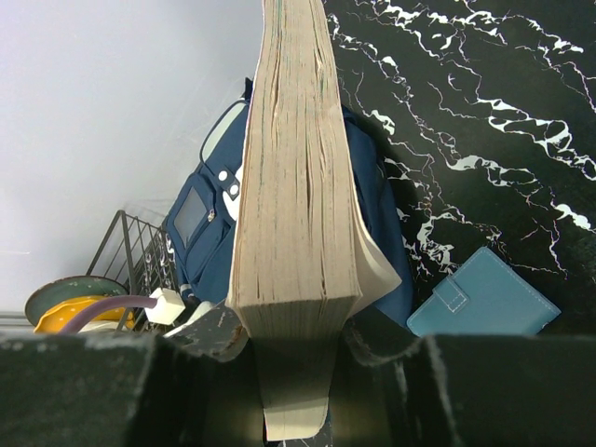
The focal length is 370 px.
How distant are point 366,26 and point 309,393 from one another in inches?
20.92

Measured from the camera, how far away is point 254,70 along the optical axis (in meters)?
0.705

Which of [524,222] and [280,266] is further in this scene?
[524,222]

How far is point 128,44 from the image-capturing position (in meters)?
0.582

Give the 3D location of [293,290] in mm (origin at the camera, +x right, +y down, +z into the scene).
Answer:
(-2, 13, 75)

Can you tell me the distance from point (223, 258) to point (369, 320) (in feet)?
1.339

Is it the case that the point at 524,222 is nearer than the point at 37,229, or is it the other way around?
the point at 524,222

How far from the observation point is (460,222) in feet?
1.178

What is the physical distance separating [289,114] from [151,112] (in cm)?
67.6

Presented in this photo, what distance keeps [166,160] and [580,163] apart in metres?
0.705

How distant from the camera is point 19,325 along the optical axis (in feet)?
2.905

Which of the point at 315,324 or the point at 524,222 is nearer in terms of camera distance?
the point at 315,324

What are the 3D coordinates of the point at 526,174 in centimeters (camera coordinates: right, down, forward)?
(20.2, -4.8, 32.4)

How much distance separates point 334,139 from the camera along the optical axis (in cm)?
9.0

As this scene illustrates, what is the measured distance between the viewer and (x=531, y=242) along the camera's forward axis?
0.311 metres

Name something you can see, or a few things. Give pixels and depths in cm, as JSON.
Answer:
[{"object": "bag", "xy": [199, 228], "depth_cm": 53.8}]

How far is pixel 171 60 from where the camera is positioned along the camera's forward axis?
2.063ft

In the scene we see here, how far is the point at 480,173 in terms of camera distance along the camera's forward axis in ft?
1.162
